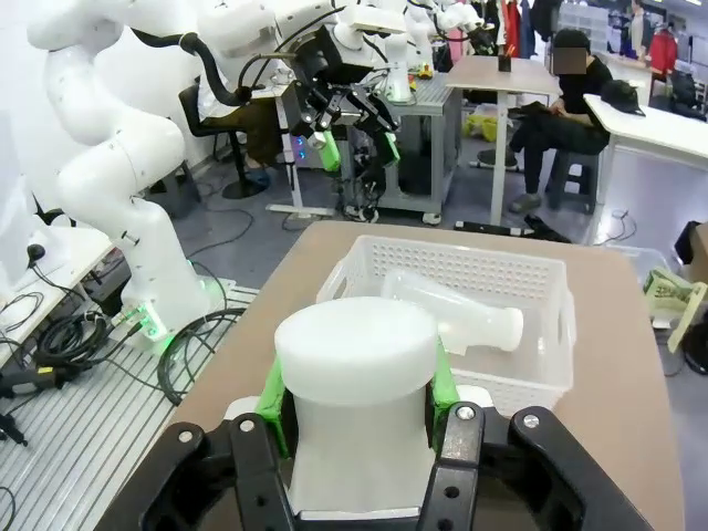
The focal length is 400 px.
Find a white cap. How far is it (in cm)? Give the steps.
Location: (357, 351)
Edge pixels: (277, 355), (435, 348)
Span in pixels = sqrt((435 - 277)**2 + (355 - 348)**2) = 158 px
Actual span ~ 4.6 cm
Distance = focal length * actual span / span in pixels = 400 * 4.6 / 158 = 11.6 cm
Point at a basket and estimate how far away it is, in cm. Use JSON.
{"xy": [458, 268], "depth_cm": 54.0}
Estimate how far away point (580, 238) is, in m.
2.01
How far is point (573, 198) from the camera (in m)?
2.35
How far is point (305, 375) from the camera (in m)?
0.11
